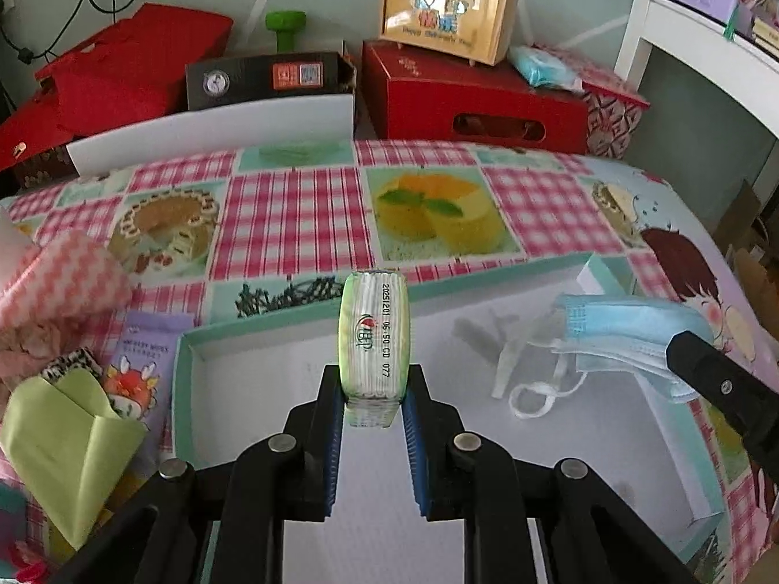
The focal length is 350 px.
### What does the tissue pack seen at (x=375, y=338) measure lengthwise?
6 centimetres

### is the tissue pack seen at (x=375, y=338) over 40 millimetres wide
no

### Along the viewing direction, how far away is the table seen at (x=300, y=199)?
29 centimetres

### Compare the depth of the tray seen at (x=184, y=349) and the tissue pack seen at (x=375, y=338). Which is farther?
the tray

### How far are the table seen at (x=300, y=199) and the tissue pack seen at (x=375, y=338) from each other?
21 centimetres

